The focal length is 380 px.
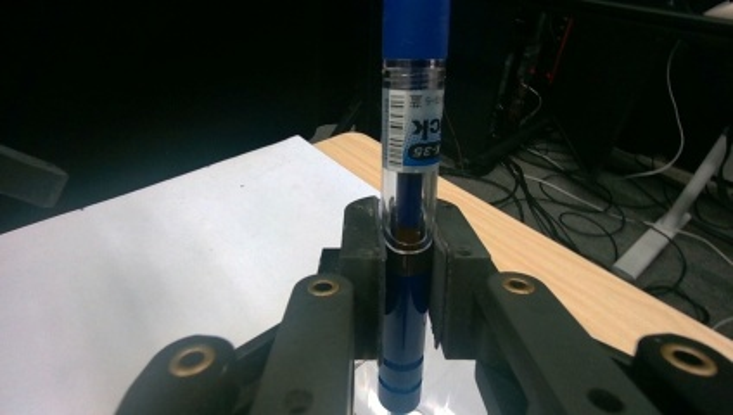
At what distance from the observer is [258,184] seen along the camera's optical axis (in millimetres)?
395

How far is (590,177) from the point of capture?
1366mm

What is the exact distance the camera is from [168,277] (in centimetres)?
29.1

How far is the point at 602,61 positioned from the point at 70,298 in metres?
1.676

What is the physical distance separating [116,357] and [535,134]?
182.0cm

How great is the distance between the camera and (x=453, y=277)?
7.8cm

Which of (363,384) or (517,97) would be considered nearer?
(363,384)

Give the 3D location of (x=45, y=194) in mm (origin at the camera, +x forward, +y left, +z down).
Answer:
(220, 189, -8)

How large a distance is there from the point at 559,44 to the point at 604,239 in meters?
0.881

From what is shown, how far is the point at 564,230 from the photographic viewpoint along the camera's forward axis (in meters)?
1.306

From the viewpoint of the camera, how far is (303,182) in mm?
400

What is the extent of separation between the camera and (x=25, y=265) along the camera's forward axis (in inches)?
11.64

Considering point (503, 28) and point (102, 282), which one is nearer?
point (102, 282)

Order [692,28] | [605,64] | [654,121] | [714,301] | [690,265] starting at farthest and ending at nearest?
[654,121]
[605,64]
[690,265]
[714,301]
[692,28]

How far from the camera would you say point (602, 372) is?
5.1 centimetres

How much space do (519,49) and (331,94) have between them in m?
0.759

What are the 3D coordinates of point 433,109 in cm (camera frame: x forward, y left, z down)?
(8.0, -1.5, -2.1)
